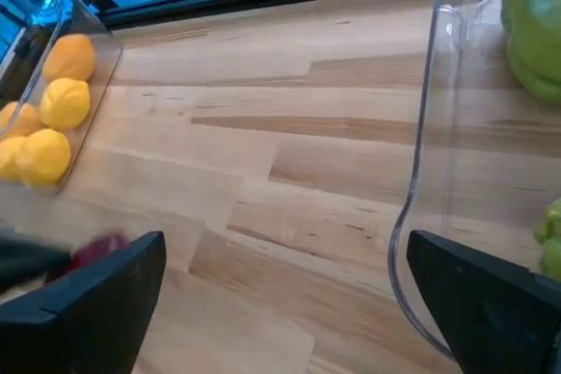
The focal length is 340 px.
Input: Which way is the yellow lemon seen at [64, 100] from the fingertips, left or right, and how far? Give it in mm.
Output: 252 mm to the left
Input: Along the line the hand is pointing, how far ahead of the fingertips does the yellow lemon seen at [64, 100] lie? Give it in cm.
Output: 32 cm
